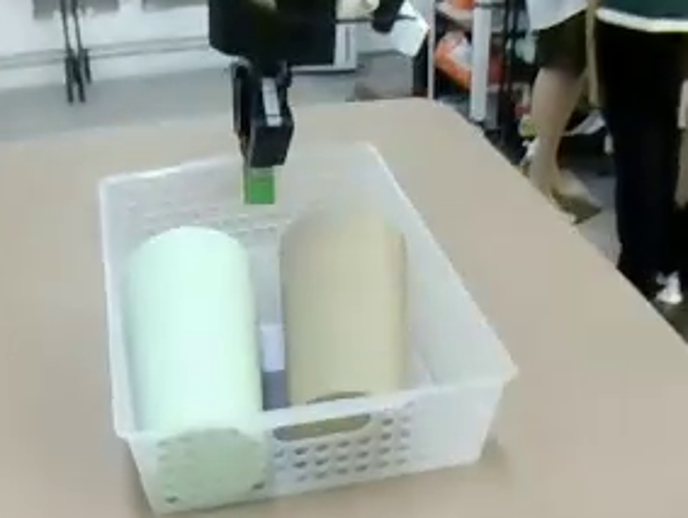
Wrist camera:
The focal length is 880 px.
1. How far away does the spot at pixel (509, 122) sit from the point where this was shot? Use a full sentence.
From the lens, the spot at pixel (509, 122) is about 3.106 metres away.
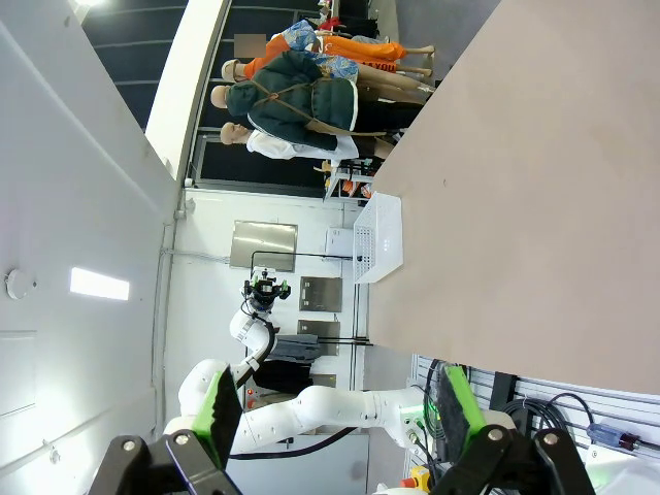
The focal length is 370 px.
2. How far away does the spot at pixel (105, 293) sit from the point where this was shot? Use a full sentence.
From the lens, the spot at pixel (105, 293) is about 2.444 metres away.
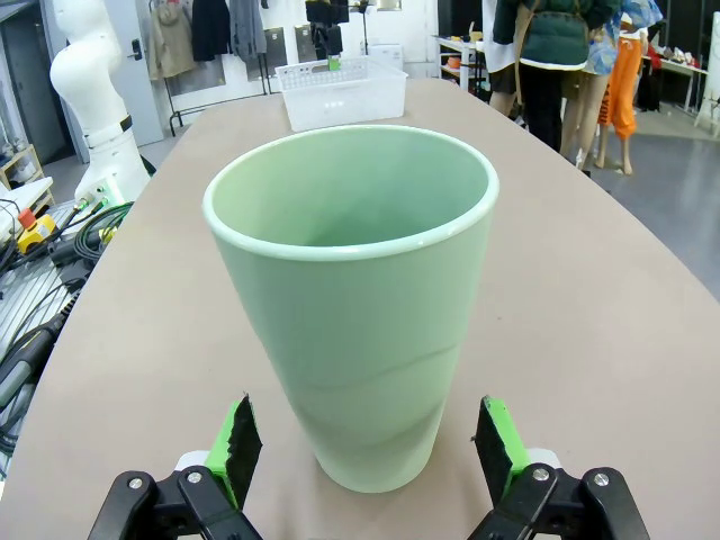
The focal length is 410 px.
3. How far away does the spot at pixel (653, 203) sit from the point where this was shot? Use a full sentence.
From the lens, the spot at pixel (653, 203) is about 2.049 metres away.
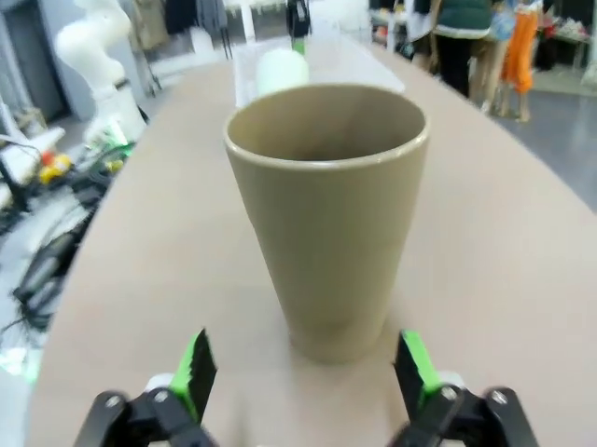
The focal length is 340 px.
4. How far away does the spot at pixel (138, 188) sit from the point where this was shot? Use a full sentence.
From the lens, the spot at pixel (138, 188) is about 0.409 metres away.
